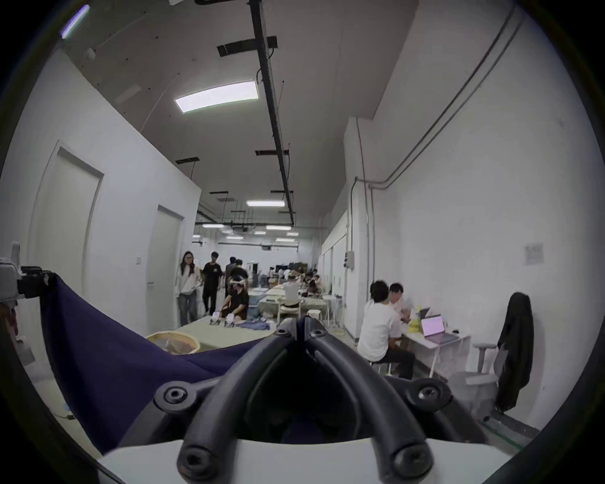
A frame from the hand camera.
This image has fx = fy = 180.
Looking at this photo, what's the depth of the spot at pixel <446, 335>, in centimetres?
~122.4 centimetres.
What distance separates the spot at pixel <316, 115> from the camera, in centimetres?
~394.7 centimetres.
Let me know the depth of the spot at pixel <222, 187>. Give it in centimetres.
~793.2 centimetres.
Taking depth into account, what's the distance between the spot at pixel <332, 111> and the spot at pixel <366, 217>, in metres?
~2.937 metres.
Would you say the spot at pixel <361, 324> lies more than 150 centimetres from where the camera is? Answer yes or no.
Yes.
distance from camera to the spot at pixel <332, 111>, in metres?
~3.767 metres.
